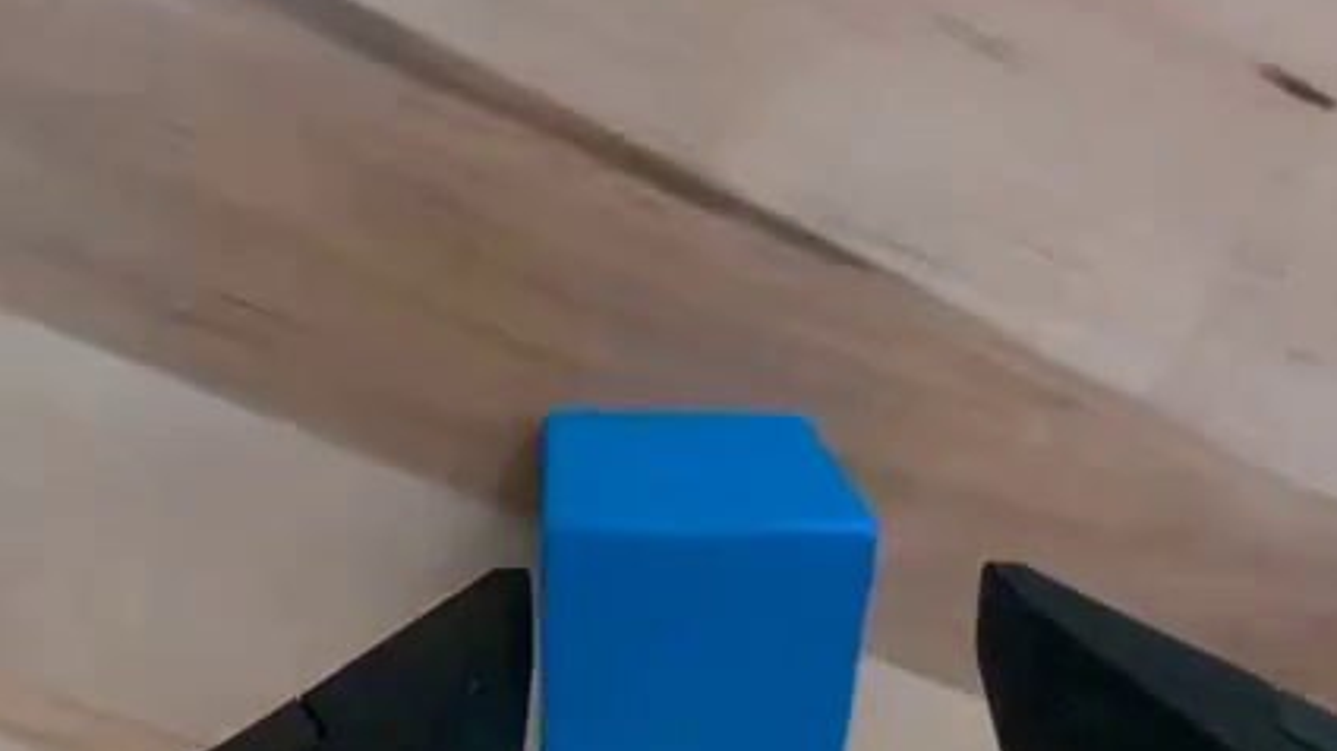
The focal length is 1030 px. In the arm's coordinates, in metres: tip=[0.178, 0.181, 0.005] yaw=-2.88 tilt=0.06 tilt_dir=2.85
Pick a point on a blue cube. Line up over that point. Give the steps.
Blue cube: at (707, 522)
Going straight down, the gripper lands at: (764, 607)
Gap right in the image ≈ -0.007 m
Gap up in the image ≈ 0.016 m
Image right, in the arm's axes = (cos(yaw), sin(yaw)) = (cos(-2.88), sin(-2.88)) = (-0.966, -0.259)
Image up, in the arm's axes = (-sin(yaw), cos(yaw)) = (0.259, -0.966)
Move = gap right · image right + gap up · image up = -0.007 · (-0.966, -0.259) + 0.016 · (0.259, -0.966) = (0.011, -0.014) m
Target = tip + move = (0.178, 0.181) + (0.011, -0.014) = (0.189, 0.167) m
Distance to move = √(0.011² + (-0.014)²) = 0.018 m
Lined up before moving (within 0.02 m)? 0.018 < 0.02, so yes
